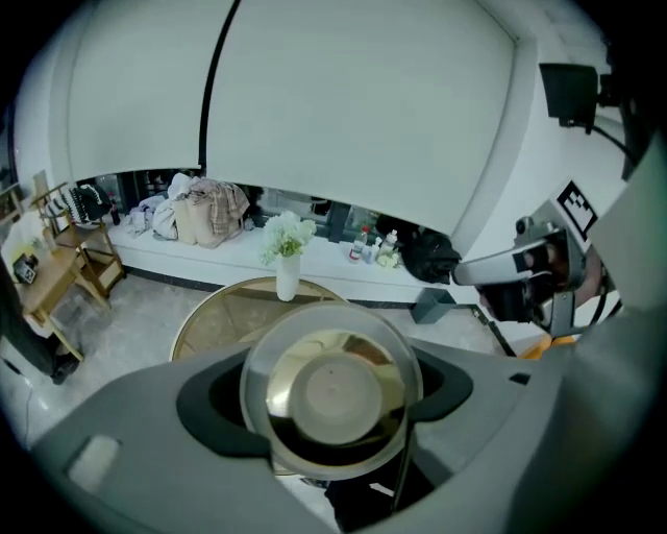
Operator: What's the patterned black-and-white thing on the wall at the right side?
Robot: a square fiducial marker
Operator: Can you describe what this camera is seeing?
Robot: A fisheye view of a room with a metal bowl held close to the camera, a round table behind it, and a long white window ledge with clothes and bottles under pale blinds.
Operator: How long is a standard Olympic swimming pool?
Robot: It's 50 meters long.
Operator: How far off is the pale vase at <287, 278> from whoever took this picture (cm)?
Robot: Around 47.5 cm
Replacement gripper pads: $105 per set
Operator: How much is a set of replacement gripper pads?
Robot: A set costs $105.
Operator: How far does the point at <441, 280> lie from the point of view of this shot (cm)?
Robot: Around 99.9 cm
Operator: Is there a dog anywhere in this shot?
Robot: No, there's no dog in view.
